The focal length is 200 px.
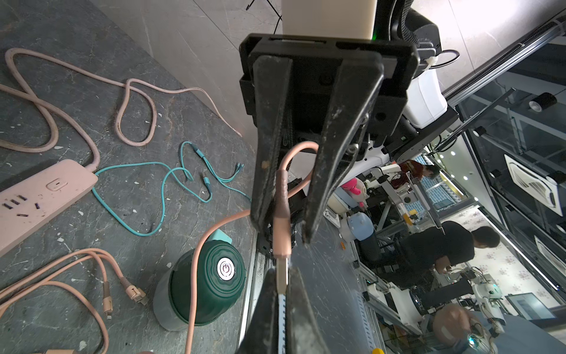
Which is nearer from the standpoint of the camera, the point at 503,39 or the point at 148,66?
the point at 148,66

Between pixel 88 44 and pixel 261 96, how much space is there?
1.870ft

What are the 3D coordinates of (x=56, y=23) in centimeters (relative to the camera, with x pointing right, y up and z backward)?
(-45.4, 27.3, -39.6)

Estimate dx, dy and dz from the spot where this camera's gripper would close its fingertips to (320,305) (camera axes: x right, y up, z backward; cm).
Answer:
(10.1, -28.6, -42.7)

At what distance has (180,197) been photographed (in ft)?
1.283

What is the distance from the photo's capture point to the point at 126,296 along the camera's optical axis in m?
0.254

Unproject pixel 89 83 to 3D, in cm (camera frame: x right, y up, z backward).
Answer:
(-36.8, 15.4, -37.8)

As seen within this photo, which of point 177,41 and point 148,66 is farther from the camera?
point 177,41

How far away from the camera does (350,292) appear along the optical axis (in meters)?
0.679

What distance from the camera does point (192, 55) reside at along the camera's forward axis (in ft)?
2.040

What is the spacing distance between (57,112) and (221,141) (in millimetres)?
339

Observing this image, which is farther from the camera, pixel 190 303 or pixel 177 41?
pixel 177 41

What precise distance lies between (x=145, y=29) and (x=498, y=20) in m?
1.019

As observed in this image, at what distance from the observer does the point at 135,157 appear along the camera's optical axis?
14.36 inches

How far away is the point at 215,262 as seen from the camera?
24.6 centimetres

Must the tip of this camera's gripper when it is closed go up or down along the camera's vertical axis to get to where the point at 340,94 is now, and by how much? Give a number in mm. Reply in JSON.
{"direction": "up", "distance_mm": 81}

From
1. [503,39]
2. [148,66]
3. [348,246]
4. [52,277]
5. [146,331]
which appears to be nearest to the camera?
[52,277]

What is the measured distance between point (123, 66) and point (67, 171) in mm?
327

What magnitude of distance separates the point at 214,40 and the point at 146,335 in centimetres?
66.2

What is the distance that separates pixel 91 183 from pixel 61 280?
0.361 ft

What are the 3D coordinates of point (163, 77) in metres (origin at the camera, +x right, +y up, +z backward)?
(-0.333, 0.240, -0.555)

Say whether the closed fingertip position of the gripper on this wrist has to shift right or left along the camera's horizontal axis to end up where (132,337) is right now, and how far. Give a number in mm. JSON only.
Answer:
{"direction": "left", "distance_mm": 181}

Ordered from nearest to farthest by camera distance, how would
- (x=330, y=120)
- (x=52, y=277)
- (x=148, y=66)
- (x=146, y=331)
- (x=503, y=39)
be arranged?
(x=330, y=120)
(x=52, y=277)
(x=146, y=331)
(x=148, y=66)
(x=503, y=39)

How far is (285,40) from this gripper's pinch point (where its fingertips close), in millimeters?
116

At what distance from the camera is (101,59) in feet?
1.412

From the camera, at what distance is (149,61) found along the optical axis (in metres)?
0.553

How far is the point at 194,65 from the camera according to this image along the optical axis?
63.7cm
